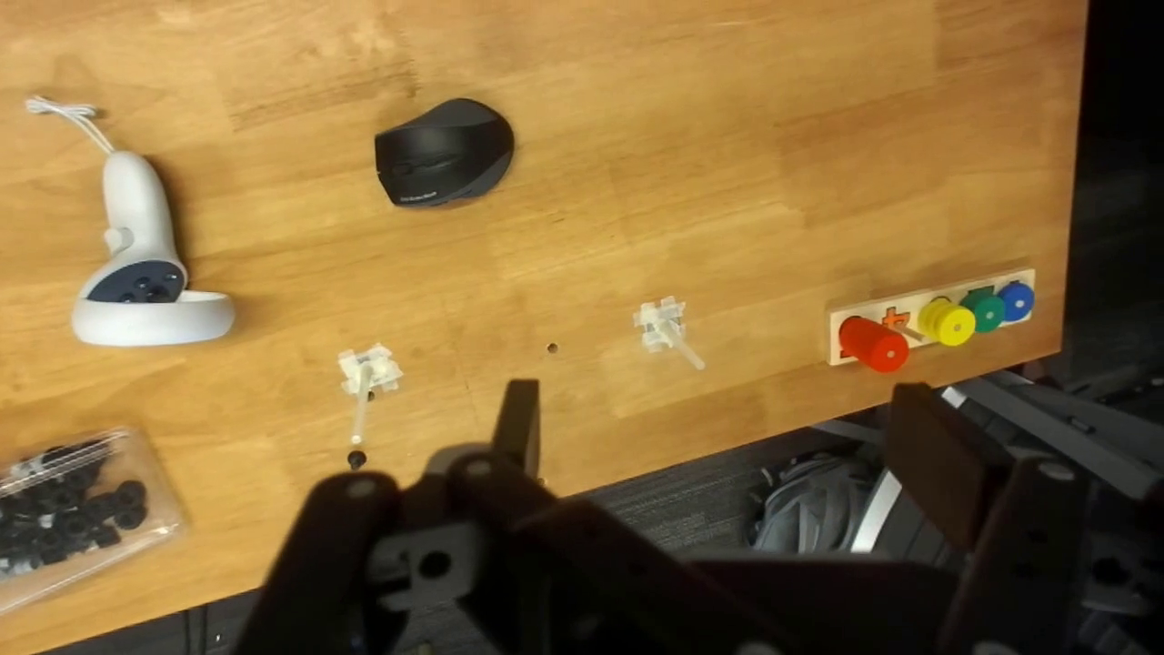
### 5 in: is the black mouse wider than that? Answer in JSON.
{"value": false}

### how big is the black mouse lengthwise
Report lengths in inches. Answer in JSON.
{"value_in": 4.0}

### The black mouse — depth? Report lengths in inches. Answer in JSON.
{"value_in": 18.7}

